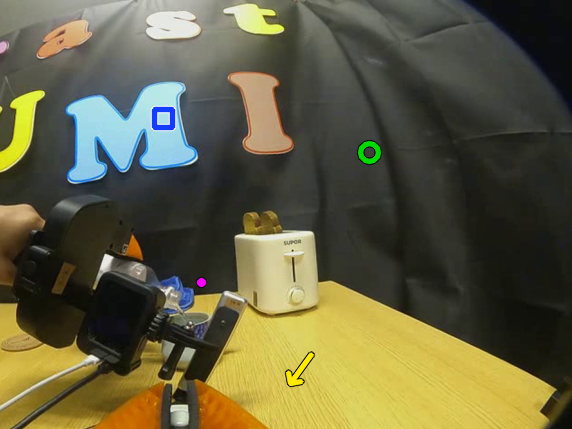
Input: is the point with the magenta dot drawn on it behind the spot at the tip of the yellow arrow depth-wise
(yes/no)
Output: yes
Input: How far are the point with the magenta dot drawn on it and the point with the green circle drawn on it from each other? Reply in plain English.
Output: Straight-line distance, the point with the magenta dot drawn on it to the point with the green circle drawn on it: 63.7 cm.
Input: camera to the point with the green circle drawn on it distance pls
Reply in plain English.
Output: The depth of the point with the green circle drawn on it is 81.8 cm.
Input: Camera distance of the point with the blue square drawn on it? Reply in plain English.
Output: The estimated depth of the point with the blue square drawn on it from the camera is 69.6 cm.
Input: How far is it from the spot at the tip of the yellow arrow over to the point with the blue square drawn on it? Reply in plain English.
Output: Taking depth into account, the spot at the tip of the yellow arrow and the point with the blue square drawn on it are 74.3 cm apart.
